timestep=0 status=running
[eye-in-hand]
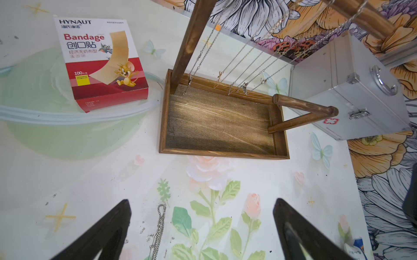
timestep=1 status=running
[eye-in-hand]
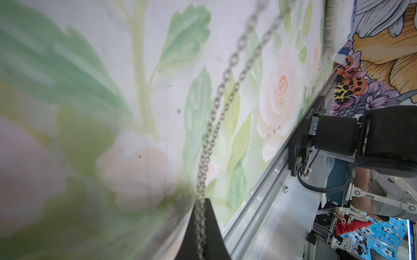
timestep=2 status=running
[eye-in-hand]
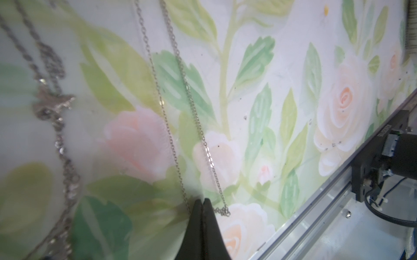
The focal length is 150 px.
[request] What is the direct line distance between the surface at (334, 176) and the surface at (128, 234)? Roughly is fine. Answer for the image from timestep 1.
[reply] ~0.78 metres
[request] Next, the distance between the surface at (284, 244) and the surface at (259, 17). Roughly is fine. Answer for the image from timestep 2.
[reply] Best guess: 0.20 metres.
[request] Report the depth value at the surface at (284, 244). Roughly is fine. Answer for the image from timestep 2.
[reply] It's about 0.16 metres away.
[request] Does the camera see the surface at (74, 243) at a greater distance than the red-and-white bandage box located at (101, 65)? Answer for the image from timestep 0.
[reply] no
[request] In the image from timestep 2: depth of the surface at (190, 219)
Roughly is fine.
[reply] Around 0.08 metres.
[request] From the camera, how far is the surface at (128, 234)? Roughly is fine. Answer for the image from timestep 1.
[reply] The depth is 0.07 metres.
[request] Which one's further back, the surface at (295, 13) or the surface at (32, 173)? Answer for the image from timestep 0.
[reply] Probably the surface at (295, 13).
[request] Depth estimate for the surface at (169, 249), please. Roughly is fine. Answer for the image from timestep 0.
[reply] It's about 0.24 metres away.
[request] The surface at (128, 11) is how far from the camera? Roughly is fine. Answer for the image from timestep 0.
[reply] About 0.32 metres from the camera.
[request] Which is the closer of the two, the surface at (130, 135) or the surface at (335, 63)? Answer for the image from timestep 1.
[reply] The surface at (130, 135), it seems.
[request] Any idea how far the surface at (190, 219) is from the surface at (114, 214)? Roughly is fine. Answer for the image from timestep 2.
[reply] Roughly 0.04 metres in a straight line.
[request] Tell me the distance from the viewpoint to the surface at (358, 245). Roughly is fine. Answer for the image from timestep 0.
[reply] Its depth is about 0.39 metres.
